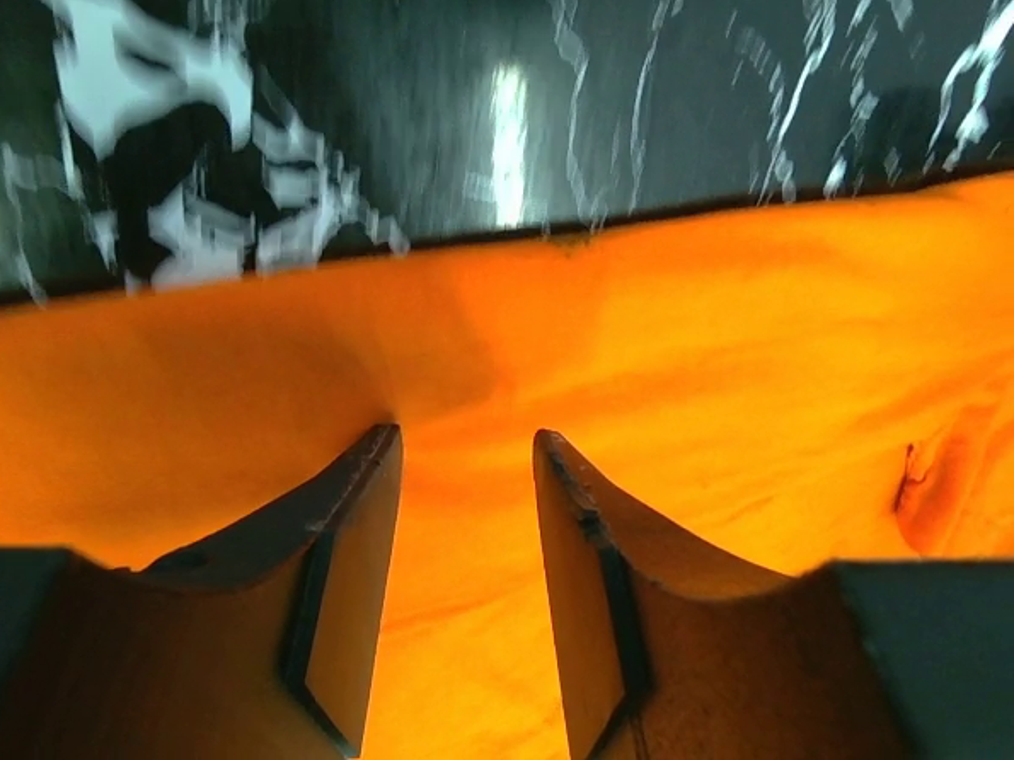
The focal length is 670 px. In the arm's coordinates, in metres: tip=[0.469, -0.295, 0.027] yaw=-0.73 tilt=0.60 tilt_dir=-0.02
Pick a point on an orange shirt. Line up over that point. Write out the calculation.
Orange shirt: at (784, 372)
Going straight down, the gripper lands at: (453, 433)
Error right in the image ≈ 0.104 m
Error up in the image ≈ -0.006 m (measured parallel to the ground, though from here the point appears above the landing spot)
Image right, in the arm's axes = (cos(yaw), sin(yaw)) = (cos(-0.73), sin(-0.73)) = (0.745, -0.667)
Image up, in the arm's axes = (-sin(yaw), cos(yaw)) = (0.667, 0.745)
Move = error right * image right + error up * image up = 0.104 * (0.745, -0.667) + (-0.006) * (0.667, 0.745) = (0.073, -0.074) m
Target = tip + move = (0.469, -0.295) + (0.073, -0.074) = (0.542, -0.369) m
Distance to move = sqrt(0.073^2 + (-0.074)^2) = 0.104 m
Lined up to begin with (within 0.02 m)? 0.104 >= 0.02, so no
